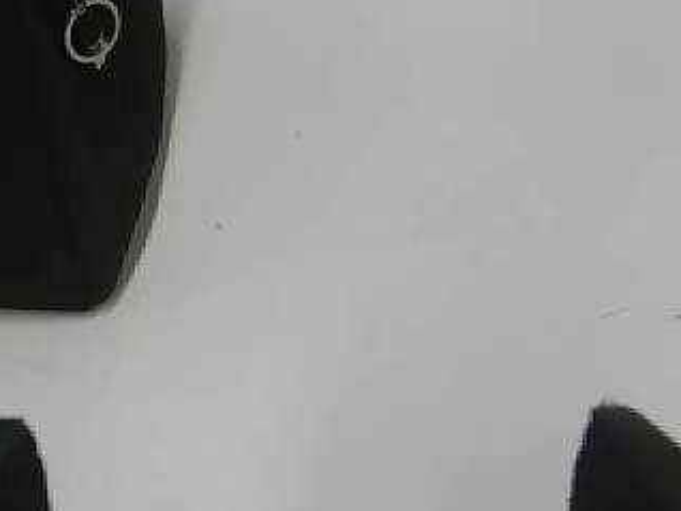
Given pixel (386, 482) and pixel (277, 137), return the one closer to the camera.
Pixel (386, 482)
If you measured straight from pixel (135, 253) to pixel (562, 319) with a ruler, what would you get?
0.167 m
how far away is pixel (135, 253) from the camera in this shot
0.413 m
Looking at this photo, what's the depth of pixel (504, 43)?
0.481 m
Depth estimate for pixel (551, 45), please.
0.481 m
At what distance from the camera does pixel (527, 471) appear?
0.365 m
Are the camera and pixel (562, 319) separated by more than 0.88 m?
No
